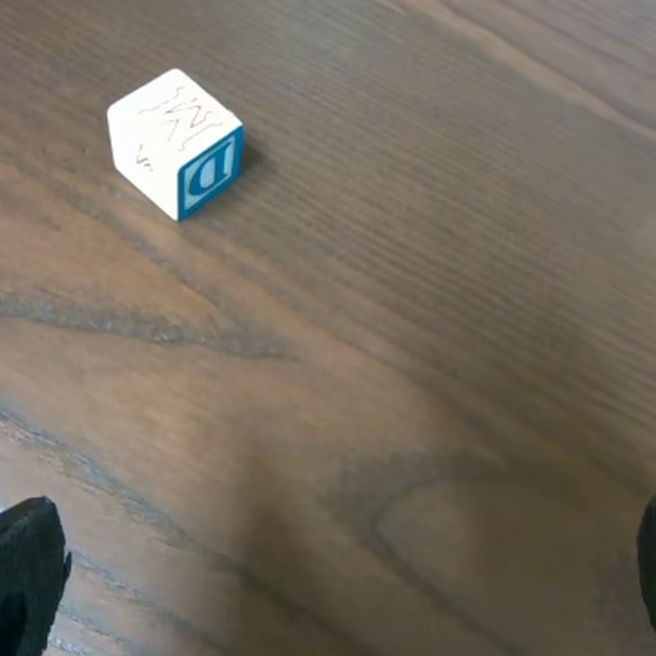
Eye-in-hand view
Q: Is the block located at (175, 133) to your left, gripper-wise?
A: yes
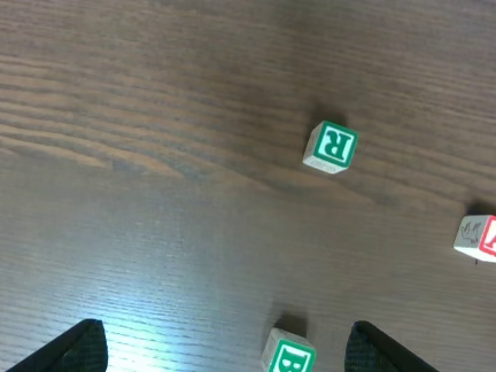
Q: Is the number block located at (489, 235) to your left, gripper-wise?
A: no
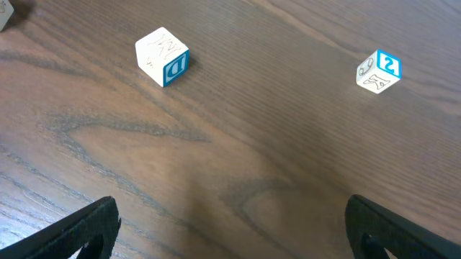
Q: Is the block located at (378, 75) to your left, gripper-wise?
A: no
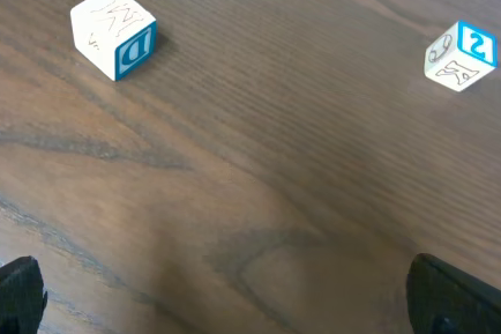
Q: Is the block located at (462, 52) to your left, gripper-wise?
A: no
